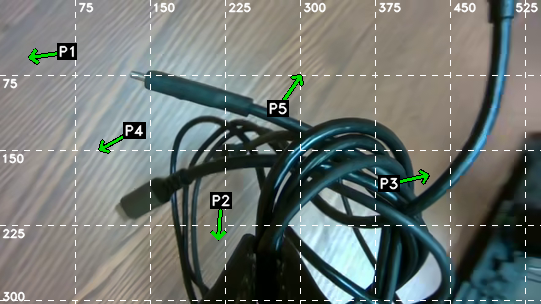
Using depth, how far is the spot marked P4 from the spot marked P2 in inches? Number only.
6.1

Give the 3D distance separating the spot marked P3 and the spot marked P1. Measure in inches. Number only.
18.9

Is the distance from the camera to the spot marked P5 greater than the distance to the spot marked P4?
yes

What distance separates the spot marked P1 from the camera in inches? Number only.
10.8

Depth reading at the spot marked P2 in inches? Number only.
11.9

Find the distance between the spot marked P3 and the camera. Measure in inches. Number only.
14.4

